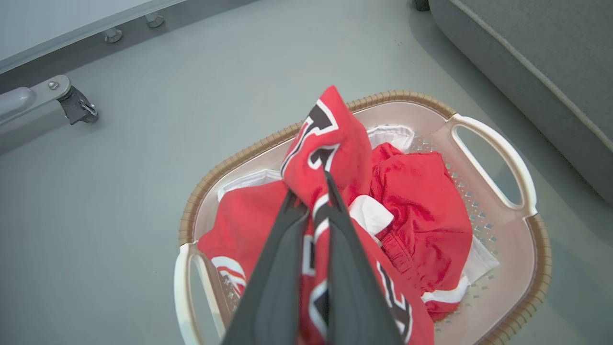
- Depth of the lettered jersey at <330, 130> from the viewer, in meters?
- Approximately 0.095 m
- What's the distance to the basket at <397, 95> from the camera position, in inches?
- Approximately 9.7 in
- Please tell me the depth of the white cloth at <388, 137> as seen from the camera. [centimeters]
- Approximately 28.5 cm
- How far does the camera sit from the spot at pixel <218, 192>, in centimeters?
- Approximately 22.3 cm
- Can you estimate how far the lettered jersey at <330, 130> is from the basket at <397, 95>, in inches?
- Approximately 7.2 in
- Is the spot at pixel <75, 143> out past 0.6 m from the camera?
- No
